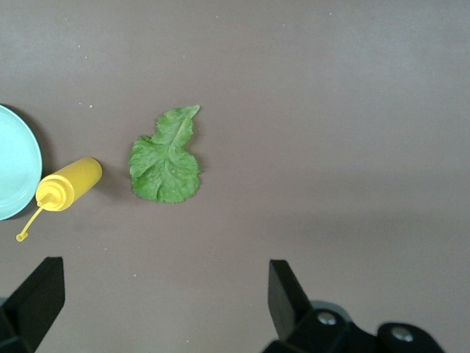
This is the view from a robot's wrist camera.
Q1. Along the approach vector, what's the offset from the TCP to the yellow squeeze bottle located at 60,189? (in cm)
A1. 26.2 cm

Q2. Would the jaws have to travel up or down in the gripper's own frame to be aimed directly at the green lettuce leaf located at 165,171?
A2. Down

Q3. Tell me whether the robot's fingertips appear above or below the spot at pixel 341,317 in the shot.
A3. Above

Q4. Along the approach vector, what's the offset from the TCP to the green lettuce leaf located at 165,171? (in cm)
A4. 39.4 cm

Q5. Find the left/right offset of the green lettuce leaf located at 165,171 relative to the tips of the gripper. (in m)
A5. Left: 0.029 m

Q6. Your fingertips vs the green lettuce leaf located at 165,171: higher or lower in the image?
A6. Lower

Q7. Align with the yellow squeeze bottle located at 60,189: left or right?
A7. Left

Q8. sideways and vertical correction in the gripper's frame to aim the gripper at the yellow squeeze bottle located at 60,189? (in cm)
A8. Left: 14.8 cm and down: 3.0 cm

